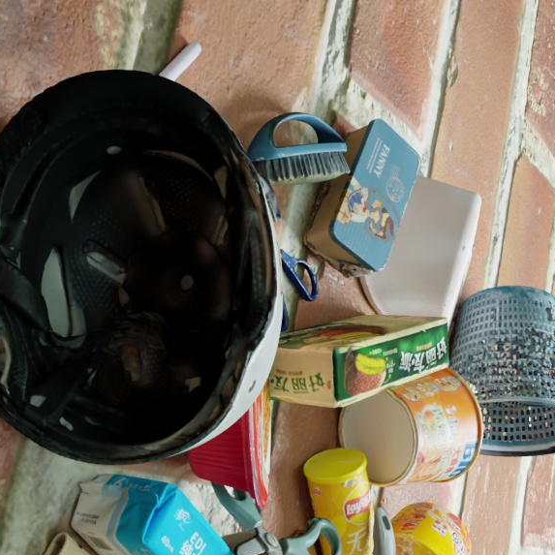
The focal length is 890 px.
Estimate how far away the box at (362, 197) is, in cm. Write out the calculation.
Opposite edges: (395, 131), (337, 269)
True span parallel to the image plane ≈ 17.1 cm
Span in pixels = √((395 - 337)² + (269 - 131)²) = 150 px
Depth = focal length × true span / span in pixels = 890 × 17.1 / 150 = 101.5 cm
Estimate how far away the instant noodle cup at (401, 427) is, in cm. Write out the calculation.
Opposite edges: (338, 427), (483, 427)
True span parallel to the image plane ≈ 17.1 cm
Span in pixels = 483 - 338 = 145 px
Depth = focal length × true span / span in pixels = 890 × 17.1 / 145 = 105.0 cm
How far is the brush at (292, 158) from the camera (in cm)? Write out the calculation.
Opposite edges: (247, 149), (346, 149)
True span parallel to the image plane ≈ 10.3 cm
Span in pixels = 346 - 247 = 99 px
Depth = focal length × true span / span in pixels = 890 × 10.3 / 99 = 92.6 cm
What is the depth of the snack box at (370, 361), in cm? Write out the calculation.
Opposite edges: (269, 380), (448, 338)
True span parallel to the image plane ≈ 20.2 cm
Span in pixels = √((448 - 269)² + (380 - 338)²) = 184 px
Depth = focal length × true span / span in pixels = 890 × 20.2 / 184 = 97.7 cm
